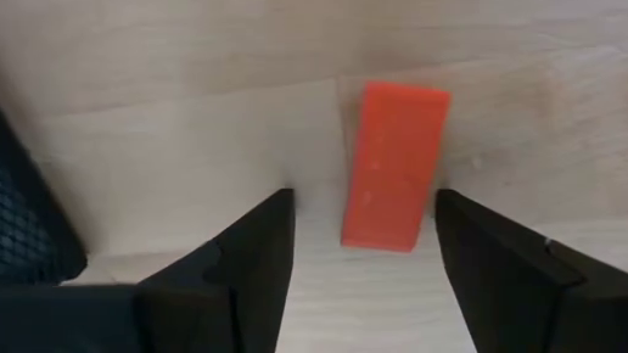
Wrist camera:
Straight-line distance, gripper fingertips to the small flat red eraser, in millimeters? -> around 25 mm
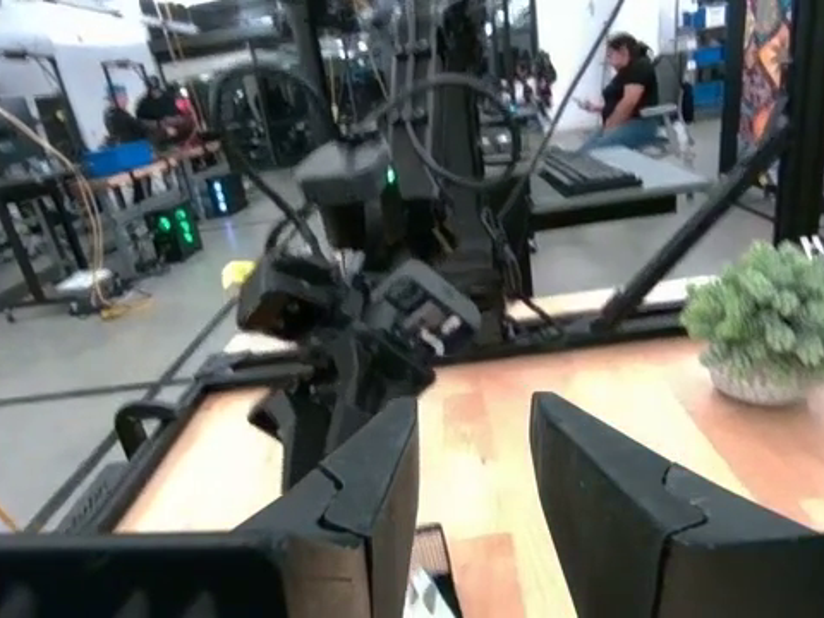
Straight-line distance, gripper fingertips to the organizer at <431, 551>, in millimeters? -> around 310 mm
